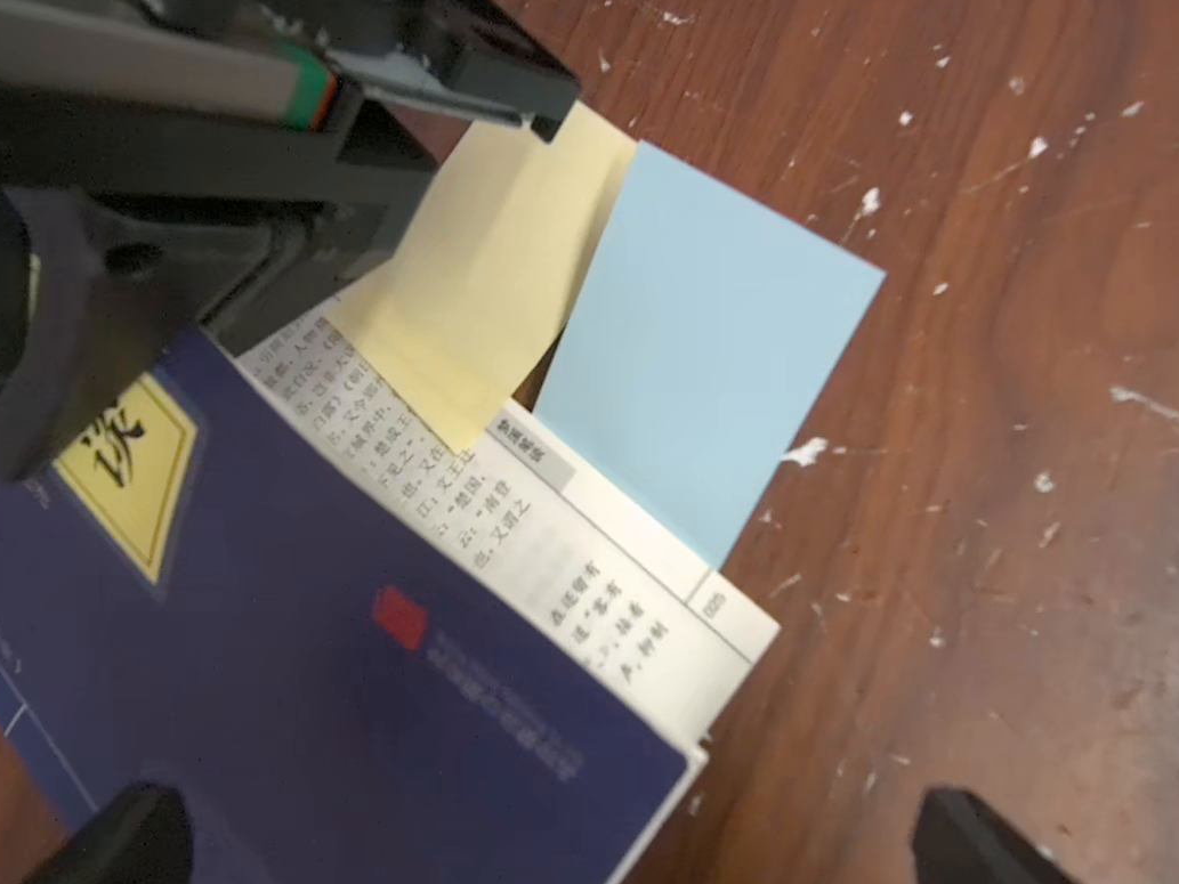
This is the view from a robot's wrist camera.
Reading the image from its right edge, does the light blue sticky note seen at (723, 302) come later than the pale square sticky note seen at (455, 317)?

no

So that the arms' paths don't cross, which object should the right-hand arm in the image handle, the pale square sticky note seen at (455, 317) or the light blue sticky note seen at (723, 302)?

the light blue sticky note

